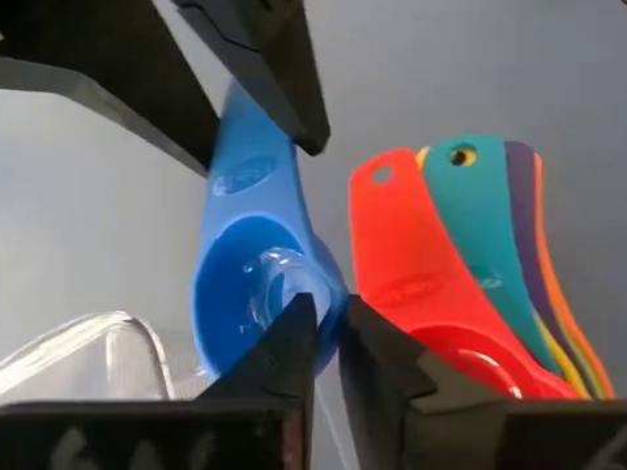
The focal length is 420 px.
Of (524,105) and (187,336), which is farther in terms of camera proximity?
(187,336)

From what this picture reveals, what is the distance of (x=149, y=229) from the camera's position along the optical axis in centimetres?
30.6

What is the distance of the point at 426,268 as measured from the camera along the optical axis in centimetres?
14.2

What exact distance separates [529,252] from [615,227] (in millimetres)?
80

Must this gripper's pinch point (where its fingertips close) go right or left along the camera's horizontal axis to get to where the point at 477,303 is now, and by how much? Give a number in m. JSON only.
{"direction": "right", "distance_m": 0.047}

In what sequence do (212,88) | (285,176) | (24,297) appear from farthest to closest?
(24,297) → (212,88) → (285,176)

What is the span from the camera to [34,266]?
1.150ft

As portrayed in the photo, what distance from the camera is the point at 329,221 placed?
25.2 cm

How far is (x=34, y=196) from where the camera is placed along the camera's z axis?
37.4cm

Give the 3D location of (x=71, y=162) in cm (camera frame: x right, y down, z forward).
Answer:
(-21.6, -6.5, 36.3)

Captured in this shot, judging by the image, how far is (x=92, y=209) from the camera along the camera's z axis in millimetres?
337

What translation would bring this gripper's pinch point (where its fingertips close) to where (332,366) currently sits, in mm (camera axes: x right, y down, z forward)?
(7, 52, 122)

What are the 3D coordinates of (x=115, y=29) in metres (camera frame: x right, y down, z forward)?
(-0.059, -0.061, 0.122)

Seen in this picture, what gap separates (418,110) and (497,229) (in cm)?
12.0

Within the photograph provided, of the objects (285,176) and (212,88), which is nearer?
(285,176)

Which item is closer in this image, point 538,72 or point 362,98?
point 538,72

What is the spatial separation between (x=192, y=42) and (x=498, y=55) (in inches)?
8.94

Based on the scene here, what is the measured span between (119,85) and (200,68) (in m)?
0.22

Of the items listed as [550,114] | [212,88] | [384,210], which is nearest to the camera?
[384,210]

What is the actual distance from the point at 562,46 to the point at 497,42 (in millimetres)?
31

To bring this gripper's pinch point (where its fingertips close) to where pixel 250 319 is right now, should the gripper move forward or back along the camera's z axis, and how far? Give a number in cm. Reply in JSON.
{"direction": "forward", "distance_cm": 2.1}

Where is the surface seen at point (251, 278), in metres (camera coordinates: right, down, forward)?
(-0.020, 0.014, 0.133)

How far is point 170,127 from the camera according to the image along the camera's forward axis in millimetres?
132

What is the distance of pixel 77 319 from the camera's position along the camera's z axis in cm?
31.5

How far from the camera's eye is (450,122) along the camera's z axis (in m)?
0.24

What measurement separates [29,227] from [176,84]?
317 millimetres

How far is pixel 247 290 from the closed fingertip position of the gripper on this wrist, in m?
0.03
